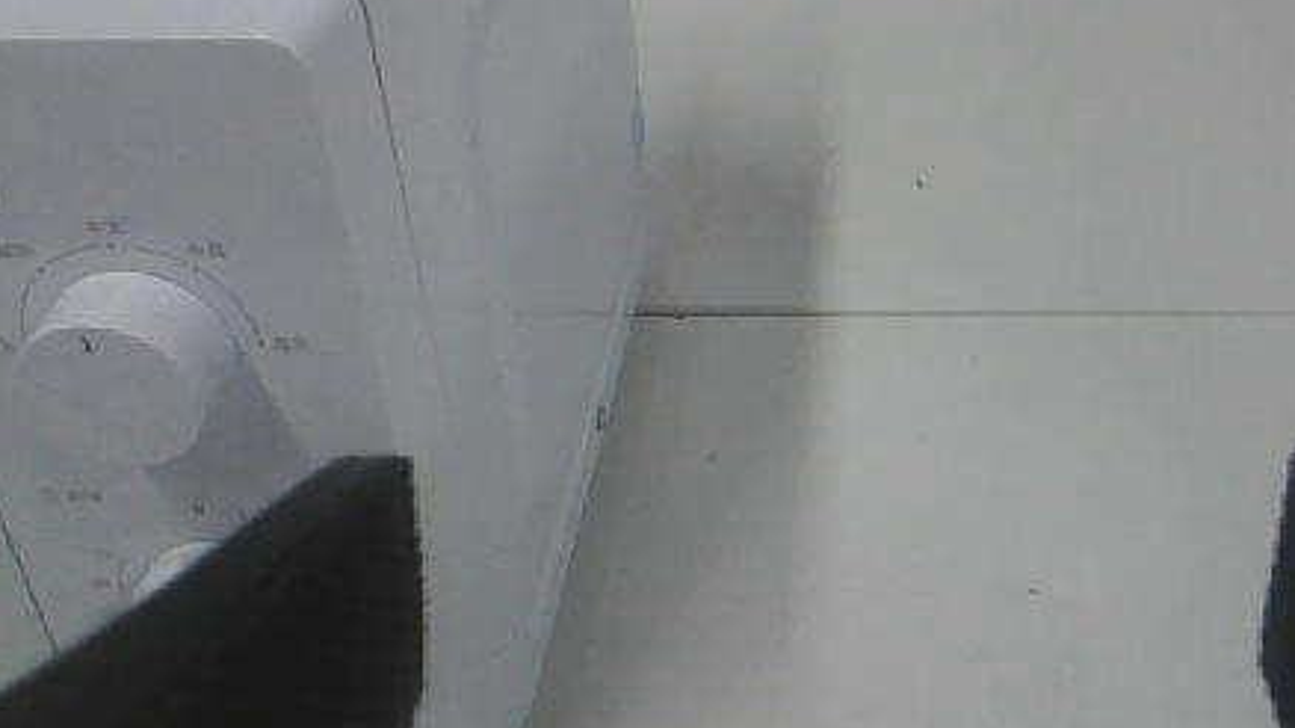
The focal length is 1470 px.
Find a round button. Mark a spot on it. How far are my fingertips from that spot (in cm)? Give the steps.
Where the fingertips would meet: pixel (841, 563), depth ~ 12.0 cm
Round button: pixel (125, 362), depth ~ 28.8 cm
Ahead = object depth - fingertip depth = 28.8 - 12.0 = 16.8 cm
Right of the fingertips ~ -13.8 cm
Down from the fingertips ~ 0.4 cm
Distance = sqrt(ahead**2 + right**2 + down**2) = sqrt(16.8**2 + (-13.8)**2 + 0.4**2) = 21.7 cm
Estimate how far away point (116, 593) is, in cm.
34.5
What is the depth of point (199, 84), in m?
0.28
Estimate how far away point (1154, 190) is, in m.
0.68
